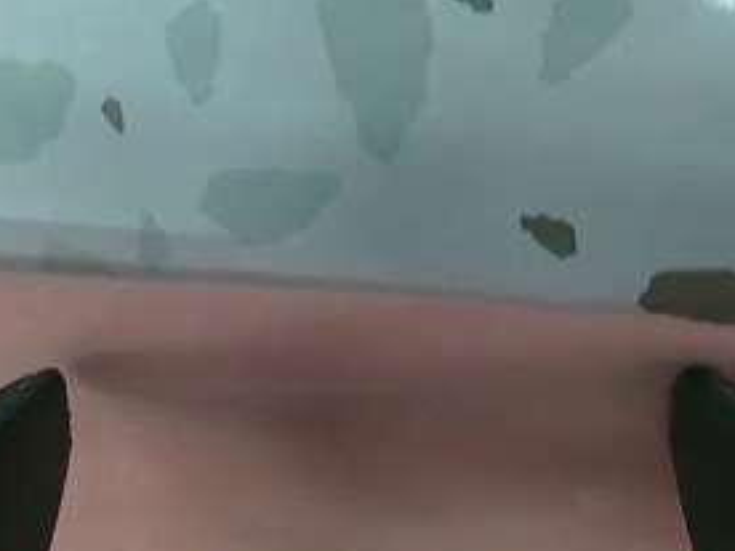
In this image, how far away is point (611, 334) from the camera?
15.1cm

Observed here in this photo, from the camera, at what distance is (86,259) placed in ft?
0.534

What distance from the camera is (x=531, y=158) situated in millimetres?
146

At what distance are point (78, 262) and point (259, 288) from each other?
2.9 cm

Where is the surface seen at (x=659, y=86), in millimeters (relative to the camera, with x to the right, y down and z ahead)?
(39, -25, 139)

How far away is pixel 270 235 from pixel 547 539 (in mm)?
64

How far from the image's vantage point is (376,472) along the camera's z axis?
16.5cm

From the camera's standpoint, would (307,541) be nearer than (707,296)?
No

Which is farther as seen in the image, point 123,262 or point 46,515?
point 123,262

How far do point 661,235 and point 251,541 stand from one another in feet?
0.270

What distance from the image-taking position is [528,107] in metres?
0.144

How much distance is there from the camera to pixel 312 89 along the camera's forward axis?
0.148m

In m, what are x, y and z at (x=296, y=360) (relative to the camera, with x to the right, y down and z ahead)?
(-0.011, 0.013, 0.161)

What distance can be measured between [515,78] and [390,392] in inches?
2.00

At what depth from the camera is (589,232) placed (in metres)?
0.147

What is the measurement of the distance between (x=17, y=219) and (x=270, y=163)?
0.042m

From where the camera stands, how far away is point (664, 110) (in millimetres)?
140

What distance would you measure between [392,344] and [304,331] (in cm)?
1.4

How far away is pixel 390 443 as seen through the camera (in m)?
0.163

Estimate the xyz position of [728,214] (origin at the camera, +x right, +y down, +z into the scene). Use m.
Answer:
(0.049, -0.008, 0.143)
